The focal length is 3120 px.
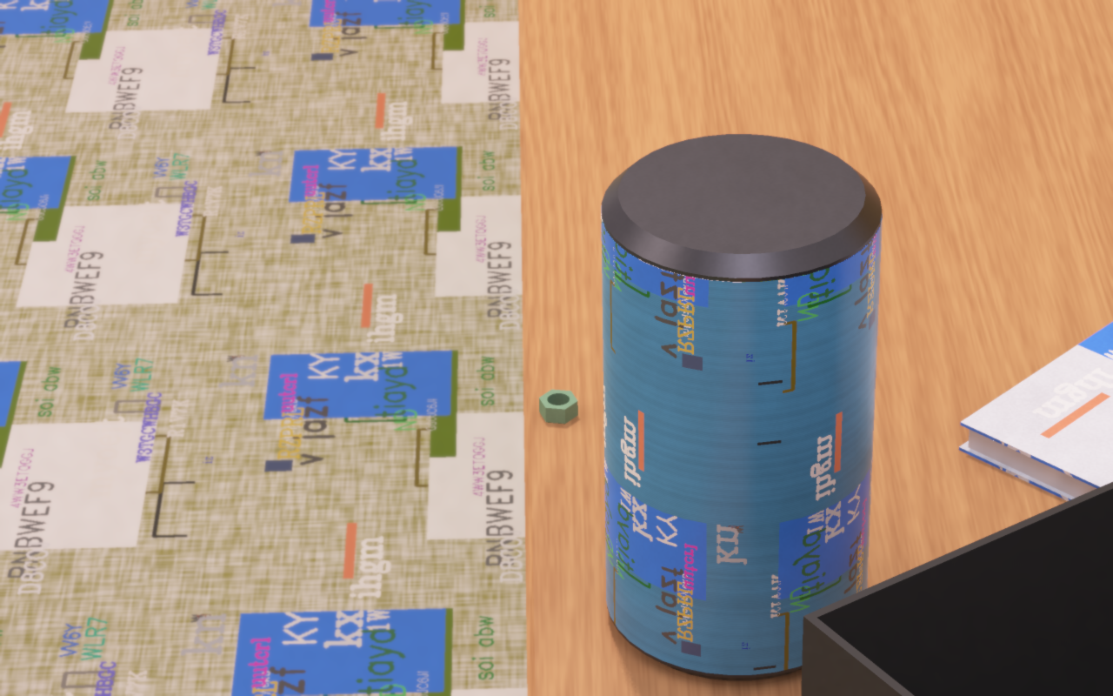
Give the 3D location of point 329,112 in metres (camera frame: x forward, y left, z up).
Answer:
(2.811, 0.204, 0.212)

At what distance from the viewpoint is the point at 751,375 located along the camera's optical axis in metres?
0.721

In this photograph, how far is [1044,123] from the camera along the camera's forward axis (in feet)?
3.342

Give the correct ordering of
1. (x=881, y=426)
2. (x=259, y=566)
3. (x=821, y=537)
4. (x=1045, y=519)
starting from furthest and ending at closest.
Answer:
(x=259, y=566), (x=881, y=426), (x=821, y=537), (x=1045, y=519)

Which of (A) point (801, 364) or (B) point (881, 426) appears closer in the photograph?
(A) point (801, 364)

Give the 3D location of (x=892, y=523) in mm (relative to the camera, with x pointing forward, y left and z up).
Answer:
(829, -89, -46)

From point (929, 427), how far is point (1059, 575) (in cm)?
15.5

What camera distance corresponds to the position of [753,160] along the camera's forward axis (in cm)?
74.6

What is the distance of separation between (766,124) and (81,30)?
2024 millimetres

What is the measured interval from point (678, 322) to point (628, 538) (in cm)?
7.0

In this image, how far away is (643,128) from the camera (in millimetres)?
1021

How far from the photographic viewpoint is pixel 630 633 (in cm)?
77.7

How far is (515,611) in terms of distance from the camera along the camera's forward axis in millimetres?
2170

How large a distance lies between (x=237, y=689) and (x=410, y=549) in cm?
19.3

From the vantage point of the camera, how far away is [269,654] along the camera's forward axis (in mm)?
2134

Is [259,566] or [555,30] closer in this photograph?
[555,30]

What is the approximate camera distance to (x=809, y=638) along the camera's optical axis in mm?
674
